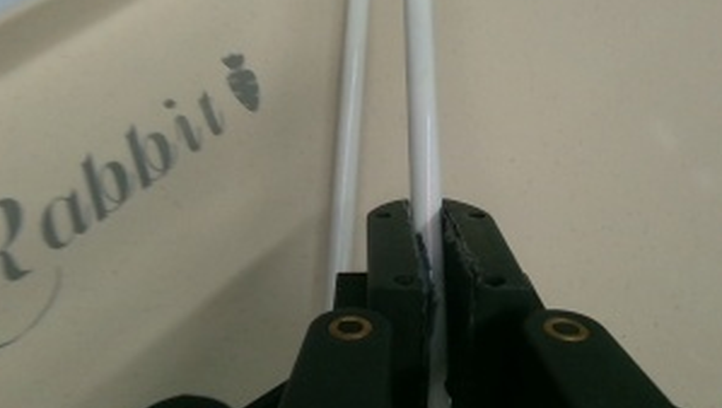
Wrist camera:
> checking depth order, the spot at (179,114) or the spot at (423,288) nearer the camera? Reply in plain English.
The nearer to the camera, of the spot at (179,114) and the spot at (423,288), is the spot at (423,288).
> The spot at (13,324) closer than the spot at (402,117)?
Yes.
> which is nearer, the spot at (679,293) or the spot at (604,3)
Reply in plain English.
In the comparison between the spot at (679,293) and the spot at (604,3), the closer to the camera is the spot at (679,293).
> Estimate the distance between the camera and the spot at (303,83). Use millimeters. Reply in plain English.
The depth of the spot at (303,83) is 164 millimetres.
